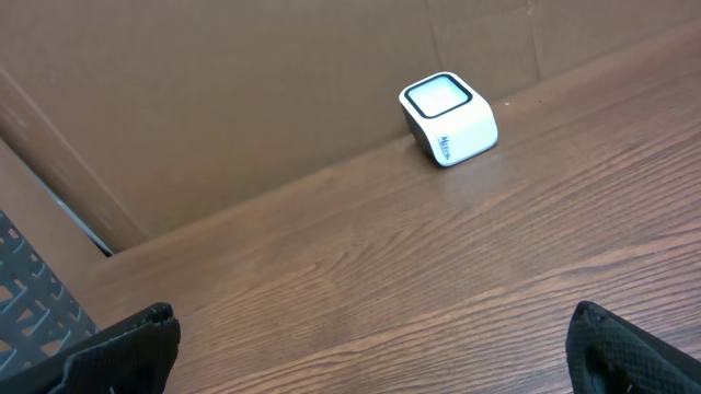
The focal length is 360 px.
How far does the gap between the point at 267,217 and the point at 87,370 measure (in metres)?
0.501

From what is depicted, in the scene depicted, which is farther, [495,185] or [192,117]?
[192,117]

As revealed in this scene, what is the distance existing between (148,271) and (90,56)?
356 millimetres

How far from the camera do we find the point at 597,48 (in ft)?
1.861

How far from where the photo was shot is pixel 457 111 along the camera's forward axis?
0.454 metres

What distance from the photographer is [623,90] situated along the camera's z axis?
1.507ft

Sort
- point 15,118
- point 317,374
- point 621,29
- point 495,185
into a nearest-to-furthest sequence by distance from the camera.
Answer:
1. point 317,374
2. point 495,185
3. point 621,29
4. point 15,118

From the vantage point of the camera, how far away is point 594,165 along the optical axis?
0.364 meters

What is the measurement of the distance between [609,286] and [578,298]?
2.3 cm

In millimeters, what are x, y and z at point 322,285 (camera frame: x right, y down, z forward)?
(-31, 92, 378)

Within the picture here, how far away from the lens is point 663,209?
0.946 feet

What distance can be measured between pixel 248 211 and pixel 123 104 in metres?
0.279

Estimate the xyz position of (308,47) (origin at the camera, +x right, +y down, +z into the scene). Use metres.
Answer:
(-0.068, -0.236, 0.555)

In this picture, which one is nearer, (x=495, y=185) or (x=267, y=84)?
(x=495, y=185)

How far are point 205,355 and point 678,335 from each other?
0.384 metres

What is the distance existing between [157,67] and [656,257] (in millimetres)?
670

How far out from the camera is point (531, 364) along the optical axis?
0.232 m

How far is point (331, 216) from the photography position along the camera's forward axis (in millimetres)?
490

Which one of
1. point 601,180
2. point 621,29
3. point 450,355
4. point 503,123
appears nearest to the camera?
point 450,355

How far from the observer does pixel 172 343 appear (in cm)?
9.4

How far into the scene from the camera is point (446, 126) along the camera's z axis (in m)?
0.450

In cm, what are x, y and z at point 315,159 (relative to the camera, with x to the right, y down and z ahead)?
(-6.5, -7.1, 65.3)

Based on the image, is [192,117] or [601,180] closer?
[601,180]
